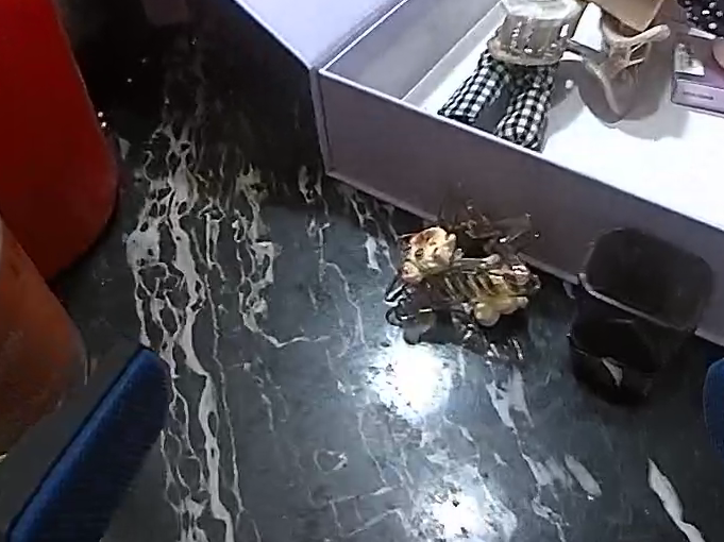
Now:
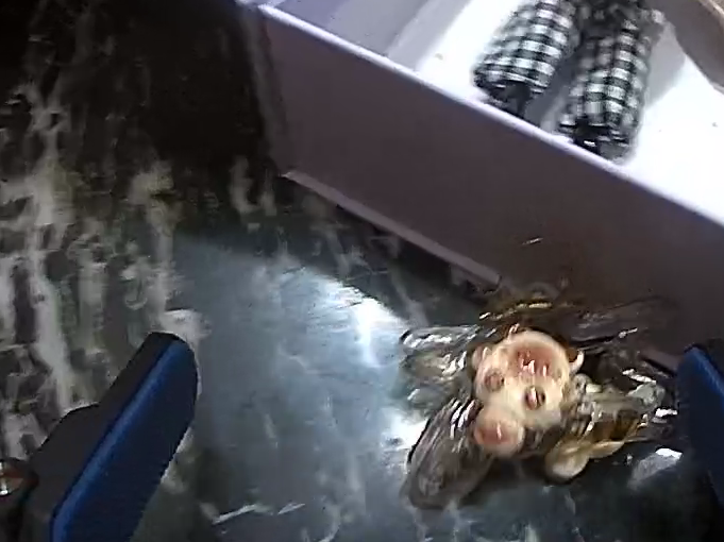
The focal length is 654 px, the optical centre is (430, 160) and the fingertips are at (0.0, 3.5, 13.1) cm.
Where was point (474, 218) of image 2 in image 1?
[439, 190]
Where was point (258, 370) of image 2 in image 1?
[308, 270]
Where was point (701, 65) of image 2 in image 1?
[594, 110]
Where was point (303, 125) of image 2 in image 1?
[339, 142]
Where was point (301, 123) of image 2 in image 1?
[338, 141]
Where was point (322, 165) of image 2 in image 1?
[350, 166]
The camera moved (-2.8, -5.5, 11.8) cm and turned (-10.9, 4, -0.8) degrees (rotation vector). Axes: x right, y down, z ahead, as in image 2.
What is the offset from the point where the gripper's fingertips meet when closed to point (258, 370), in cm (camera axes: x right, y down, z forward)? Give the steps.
In image 1: (308, 270)
Lens distortion: large, but it has little effect on this depth
Without the rotation = (308, 270) rotated by (10.9, -4, 0.8) degrees = (261, 143)
Disparity in y = 143 - 370 = -227 px
Pixels from centre = 143 - 160 = -17 px
Depth = (focal length · move down - pixels from centre · move ahead) / disparity = (654 · (-5.5) - (-17) · 11.8) / (-227) = (-3597 - (-200.6)) / (-227) = -3396.4 / (-227) = 15.0 cm
Right of the camera ≈ -4.2 cm
Down from the camera ≈ 5.1 cm
From the fingertips = (right, down, depth) - fingertips = (-4.2, 5.1, 15.0) - (0.0, 3.5, 13.1) = (-4.2, 1.6, 1.9) cm
Between the fingers? no
